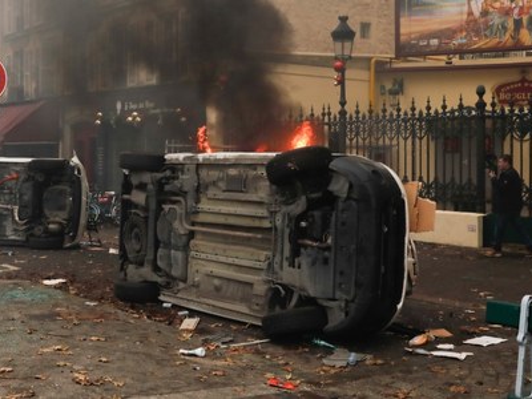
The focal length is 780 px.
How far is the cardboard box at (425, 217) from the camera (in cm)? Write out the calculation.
Edge pixels: (422, 197), (422, 232)
Real size ≈ 32.0 cm
Apparent size = 232 - 197 = 35 px
Distance = focal length × real size / apparent size = 780 × 32.0 / 35 = 713.1 cm
